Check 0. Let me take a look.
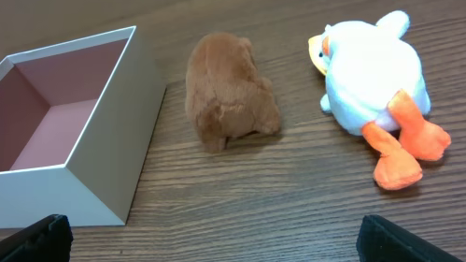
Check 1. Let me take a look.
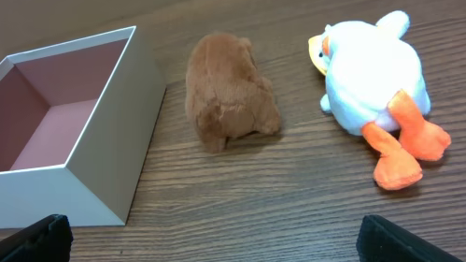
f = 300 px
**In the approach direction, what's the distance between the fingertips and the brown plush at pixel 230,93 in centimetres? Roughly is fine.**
17 cm or so.

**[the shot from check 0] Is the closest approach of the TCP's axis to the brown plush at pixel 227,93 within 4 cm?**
yes

